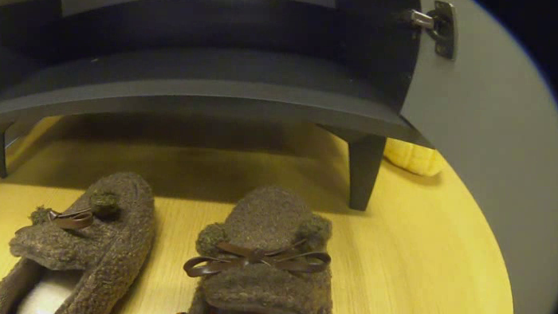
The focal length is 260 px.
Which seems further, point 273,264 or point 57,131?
point 57,131

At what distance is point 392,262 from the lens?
211 millimetres

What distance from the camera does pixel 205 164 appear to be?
0.27m

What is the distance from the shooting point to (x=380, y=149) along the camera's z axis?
0.750ft

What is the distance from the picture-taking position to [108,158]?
248mm

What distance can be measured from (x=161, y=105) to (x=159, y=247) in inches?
4.80

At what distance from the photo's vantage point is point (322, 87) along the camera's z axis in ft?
0.71

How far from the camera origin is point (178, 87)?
0.550 ft

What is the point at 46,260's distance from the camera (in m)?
0.08

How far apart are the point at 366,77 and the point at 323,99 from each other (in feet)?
0.40

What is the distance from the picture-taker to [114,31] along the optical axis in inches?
12.88

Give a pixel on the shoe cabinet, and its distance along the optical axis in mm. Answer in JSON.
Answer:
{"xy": [193, 89], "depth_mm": 165}

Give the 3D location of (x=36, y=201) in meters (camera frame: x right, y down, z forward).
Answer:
(-0.246, 0.038, 0.171)

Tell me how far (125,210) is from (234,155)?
0.549ft

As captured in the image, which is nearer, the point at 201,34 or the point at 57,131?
the point at 57,131

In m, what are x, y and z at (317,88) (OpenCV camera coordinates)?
(0.036, -0.066, 0.210)

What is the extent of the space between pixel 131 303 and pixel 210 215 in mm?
108

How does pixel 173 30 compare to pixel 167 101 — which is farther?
pixel 173 30
